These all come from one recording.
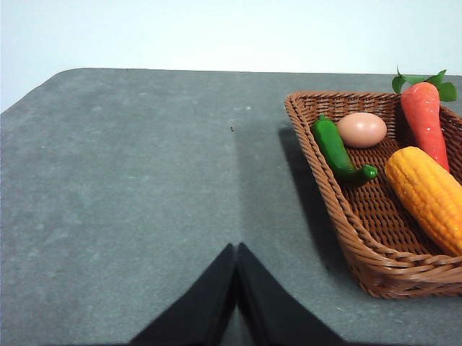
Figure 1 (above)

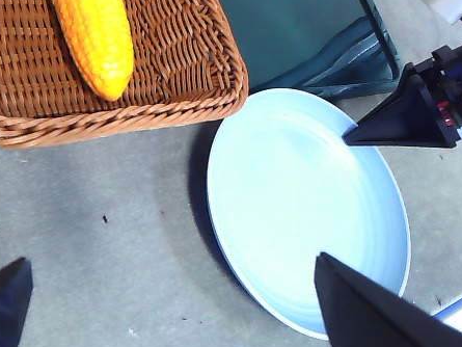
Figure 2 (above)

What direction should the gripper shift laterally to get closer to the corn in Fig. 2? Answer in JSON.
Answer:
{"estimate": "left"}
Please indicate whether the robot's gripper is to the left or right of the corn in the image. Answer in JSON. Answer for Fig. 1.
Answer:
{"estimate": "left"}
